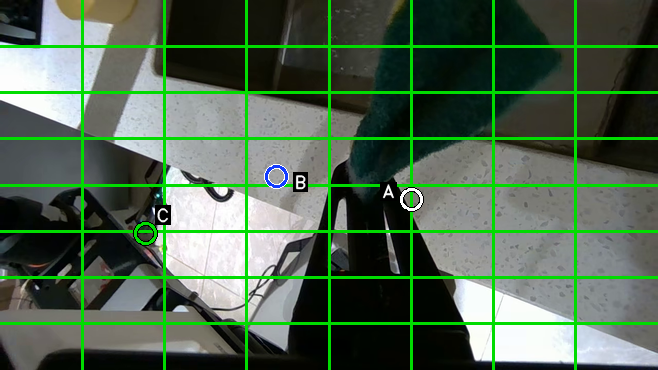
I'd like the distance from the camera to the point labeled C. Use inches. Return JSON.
{"estimate_in": 68.8}
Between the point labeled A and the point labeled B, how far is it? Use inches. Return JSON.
{"estimate_in": 5.1}
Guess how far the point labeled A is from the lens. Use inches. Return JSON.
{"estimate_in": 10.1}
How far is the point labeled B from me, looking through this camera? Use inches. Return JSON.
{"estimate_in": 12.4}
